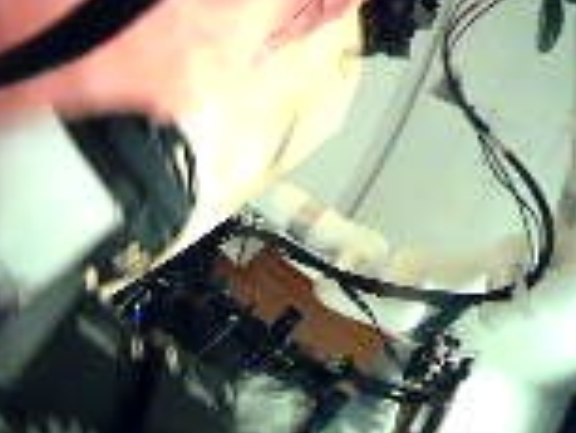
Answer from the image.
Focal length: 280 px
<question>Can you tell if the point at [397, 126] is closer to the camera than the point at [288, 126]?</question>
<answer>no</answer>
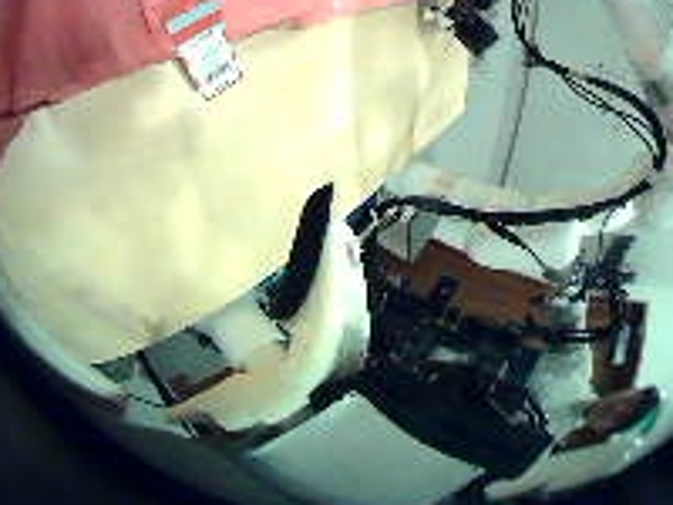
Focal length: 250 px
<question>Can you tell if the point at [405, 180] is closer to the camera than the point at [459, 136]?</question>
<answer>yes</answer>
